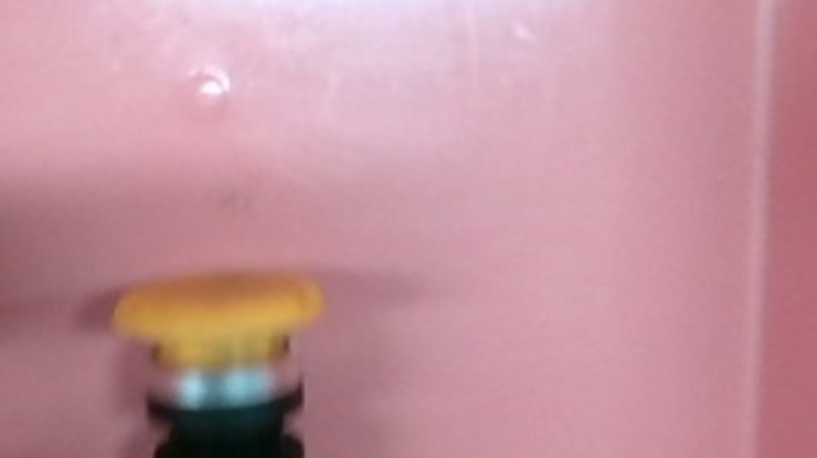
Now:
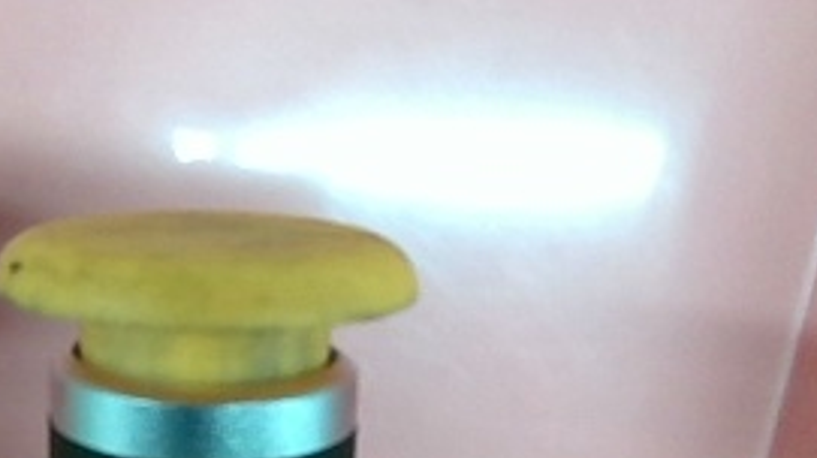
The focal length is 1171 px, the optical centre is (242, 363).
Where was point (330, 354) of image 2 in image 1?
moved
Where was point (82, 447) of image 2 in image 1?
moved
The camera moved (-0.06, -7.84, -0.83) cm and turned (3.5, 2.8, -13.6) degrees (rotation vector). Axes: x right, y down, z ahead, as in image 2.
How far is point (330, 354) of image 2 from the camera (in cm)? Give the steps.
In image 1: it moved, so can't triangulate
Depth by eye ≈ 12.3 cm
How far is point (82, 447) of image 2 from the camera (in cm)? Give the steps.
In image 1: it moved, so can't triangulate
Depth by eye ≈ 11.5 cm
